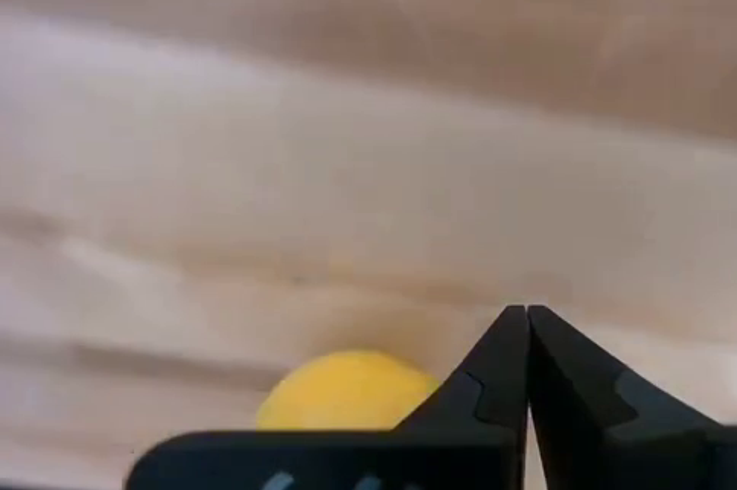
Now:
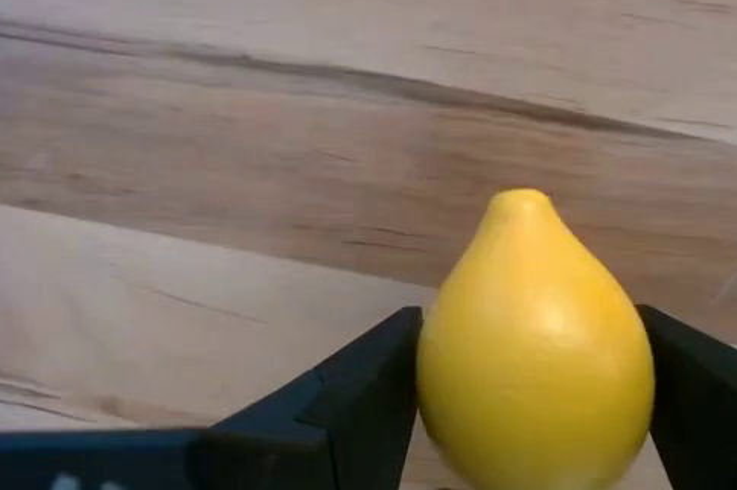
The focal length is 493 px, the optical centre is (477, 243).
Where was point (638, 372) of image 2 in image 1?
moved
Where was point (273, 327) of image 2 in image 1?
[58, 116]
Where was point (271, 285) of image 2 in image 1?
[29, 61]
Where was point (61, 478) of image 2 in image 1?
on the gripper
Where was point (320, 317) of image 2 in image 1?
[108, 102]
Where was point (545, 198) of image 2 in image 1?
moved
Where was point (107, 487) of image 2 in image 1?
on the gripper
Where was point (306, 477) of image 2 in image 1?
on the gripper
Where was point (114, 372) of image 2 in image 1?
out of view
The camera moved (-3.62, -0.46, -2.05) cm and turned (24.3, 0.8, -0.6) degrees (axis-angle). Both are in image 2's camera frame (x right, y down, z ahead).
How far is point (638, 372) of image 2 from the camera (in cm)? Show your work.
In image 1: it moved, so can't triangulate
Estimated depth ≈ 8.2 cm
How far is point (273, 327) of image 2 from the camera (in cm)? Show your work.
In image 1: (58, 116)
Lens distortion: small
With the camera's turn undone = (58, 116) rotated by (-24.3, -0.8, 0.6) degrees = (54, 324)
Shift in x = 54 - 273 = -219 px
Pixels from centre = 54 - 477 = -423 px
Depth = (focal length · move right - pixels from centre · move ahead) / shift = (493 · (-3.62) - (-423) · (-2.05)) / (-219) = (-1784.66 - 867.15) / (-219) = -2651.81 / (-219) = 12.1 cm
